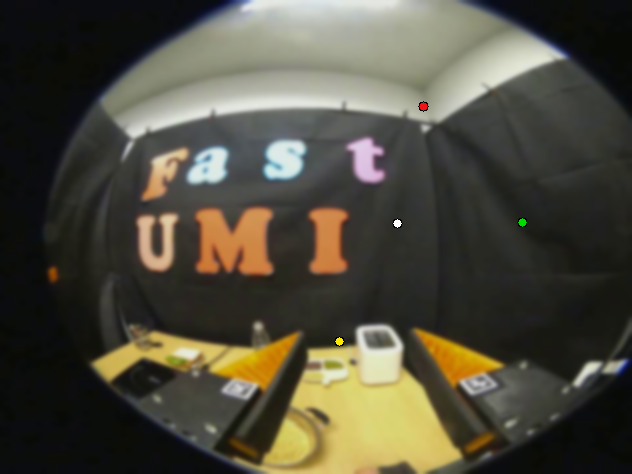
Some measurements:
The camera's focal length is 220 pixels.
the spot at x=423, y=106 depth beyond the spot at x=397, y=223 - 21.0 inches
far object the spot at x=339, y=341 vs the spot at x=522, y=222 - the spot at x=339, y=341
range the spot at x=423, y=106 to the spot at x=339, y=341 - 86.3 inches
